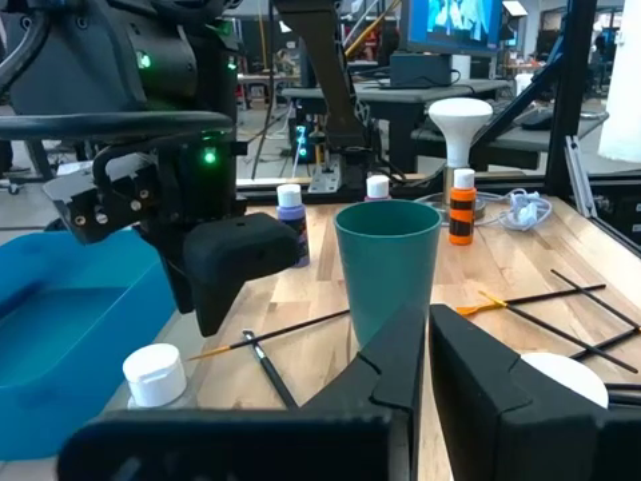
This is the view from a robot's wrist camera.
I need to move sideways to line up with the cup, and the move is 15 millimeters left.
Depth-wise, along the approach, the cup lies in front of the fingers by 197 millimeters.
